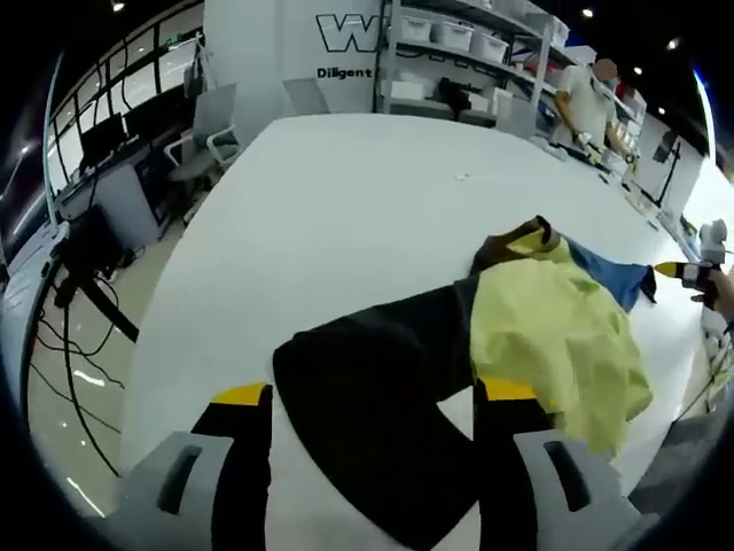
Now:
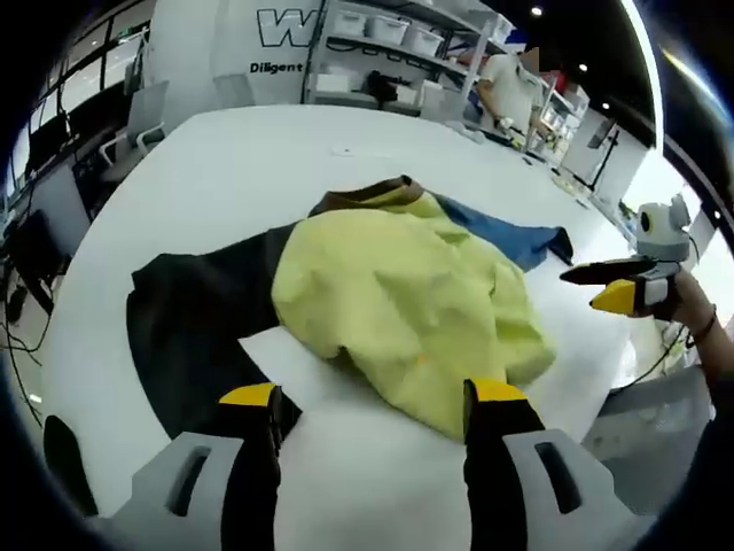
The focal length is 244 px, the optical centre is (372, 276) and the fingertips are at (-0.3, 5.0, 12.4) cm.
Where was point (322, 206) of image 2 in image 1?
[485, 252]
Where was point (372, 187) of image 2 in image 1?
[517, 230]
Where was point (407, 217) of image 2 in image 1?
[549, 264]
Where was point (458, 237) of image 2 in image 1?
[589, 286]
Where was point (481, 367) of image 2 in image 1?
[615, 416]
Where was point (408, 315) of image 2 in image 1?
[578, 373]
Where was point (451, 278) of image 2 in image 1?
[606, 338]
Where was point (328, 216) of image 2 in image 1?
[503, 269]
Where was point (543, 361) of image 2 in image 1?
[643, 402]
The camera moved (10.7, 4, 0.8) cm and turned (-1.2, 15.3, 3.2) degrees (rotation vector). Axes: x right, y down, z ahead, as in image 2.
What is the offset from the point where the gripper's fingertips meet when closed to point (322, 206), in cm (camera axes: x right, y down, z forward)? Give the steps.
Same point in image 1: (485, 252)
Lens distortion: too large to triangulate
Depth by eye ≈ 24.7 cm
Right of the camera ≈ -5.3 cm
Down from the camera ≈ -7.5 cm
From the fingertips = (right, down, depth) − fingertips = (-5.3, -7.5, 24.7) − (-0.3, 5.0, 12.4) = (-5.0, -12.5, 12.3) cm
If I closed now, would that point be between the fingertips? no
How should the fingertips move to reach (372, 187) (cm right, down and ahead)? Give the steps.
Same point in image 1: (517, 230)
Lens distortion: too large to triangulate
Depth by eye ≈ 29.6 cm
Right of the camera ≈ 0.0 cm
Down from the camera ≈ -11.3 cm
From the fingertips = (right, down, depth) − fingertips = (0.0, -11.3, 29.6) − (-0.3, 5.0, 12.4) = (0.3, -16.3, 17.2) cm
If I closed now, would that point be between the fingertips? no
